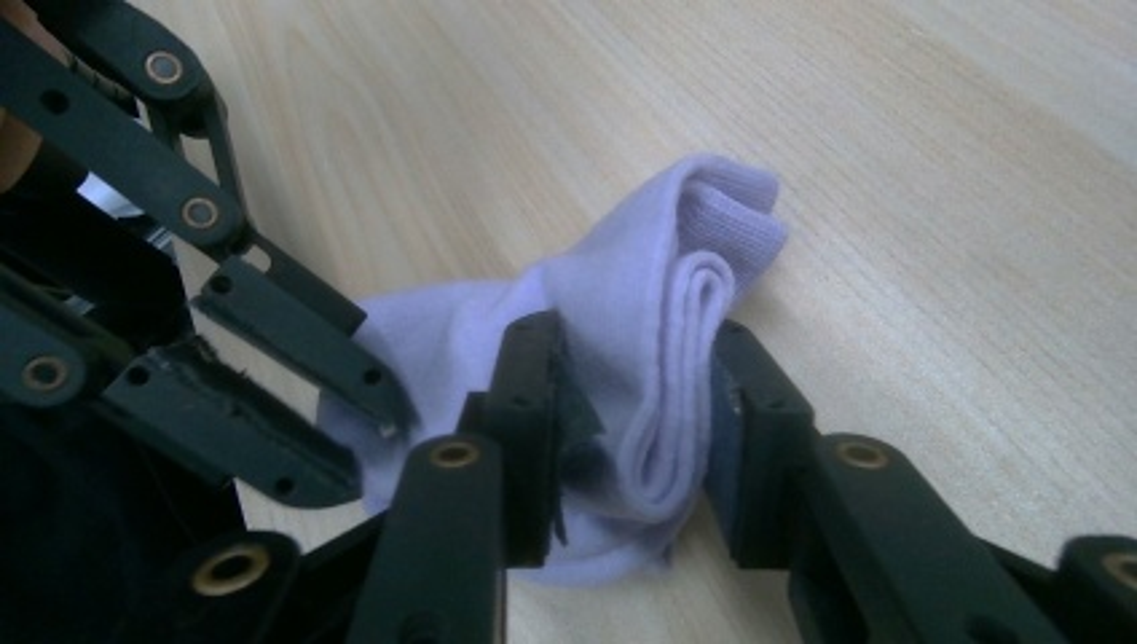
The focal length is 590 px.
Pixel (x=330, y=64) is 0.0 cm above the work surface.
